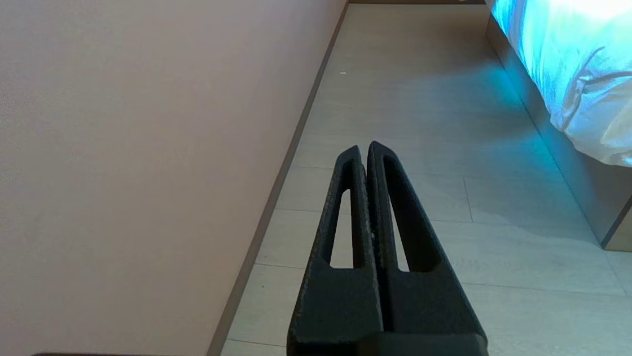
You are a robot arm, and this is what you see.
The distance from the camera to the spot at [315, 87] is 162 cm.
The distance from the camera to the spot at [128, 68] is 47 cm.
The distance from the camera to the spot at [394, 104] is 153 cm.
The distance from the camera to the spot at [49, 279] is 37 cm.
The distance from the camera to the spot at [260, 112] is 96 cm.
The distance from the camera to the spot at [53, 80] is 36 cm.
